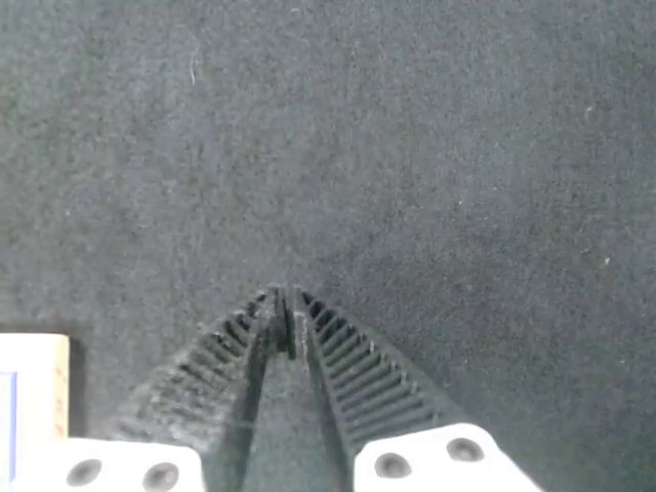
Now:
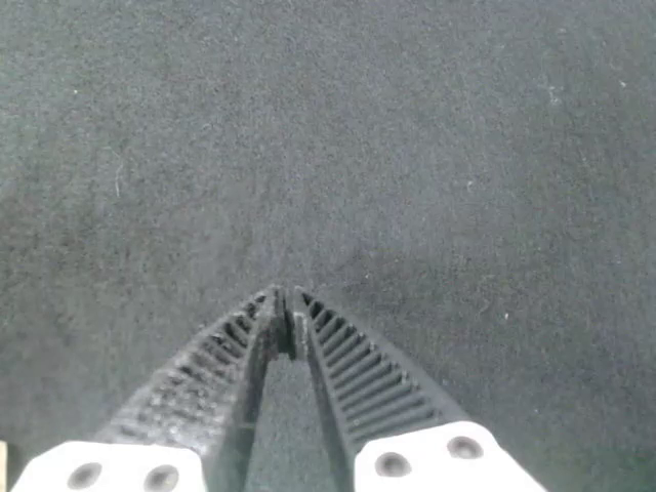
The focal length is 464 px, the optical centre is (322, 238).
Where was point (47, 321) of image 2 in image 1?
[112, 215]
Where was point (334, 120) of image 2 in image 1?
[443, 18]
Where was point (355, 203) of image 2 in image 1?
[456, 118]
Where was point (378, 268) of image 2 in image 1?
[475, 194]
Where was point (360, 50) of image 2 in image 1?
out of view
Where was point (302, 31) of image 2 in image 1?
out of view
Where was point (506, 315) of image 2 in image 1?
[608, 259]
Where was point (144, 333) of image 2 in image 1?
[216, 239]
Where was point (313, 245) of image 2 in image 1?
[404, 162]
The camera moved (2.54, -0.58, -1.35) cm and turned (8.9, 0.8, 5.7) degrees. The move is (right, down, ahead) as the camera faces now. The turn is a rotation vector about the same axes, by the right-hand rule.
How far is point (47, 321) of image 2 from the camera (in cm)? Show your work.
Match in image 1: (112, 215)
Lens distortion: small
With the camera's turn undone = (112, 215) rotated by (-8.9, -0.8, -5.7) degrees = (105, 309)
Disparity in x = 105 − 47 = 58 px
Pixels from centre = 105 − 322 = -217 px
Depth = (focal length × move right − pixels from centre × move ahead) ÷ disparity = (464 × 2.54 − (-217) × (-1.35)) ÷ 58 = (1178.56 − 292.95) ÷ 58 = 885.61 ÷ 58 = 15.3 cm
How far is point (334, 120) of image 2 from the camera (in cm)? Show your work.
Match in image 1: (443, 18)
Lens distortion: small
With the camera's turn undone = (443, 18) rotated by (-8.9, -0.8, -5.7) degrees = (412, 92)
Disparity in x = 412 − 334 = 78 px
Pixels from centre = 412 − 322 = 90 px
Depth = (focal length × move right − pixels from centre × move ahead) ÷ disparity = (464 × 2.54 − 90 × (-1.35)) ÷ 78 = (1178.56 − (-121.5)) ÷ 78 = 1300.06 ÷ 78 = 16.7 cm
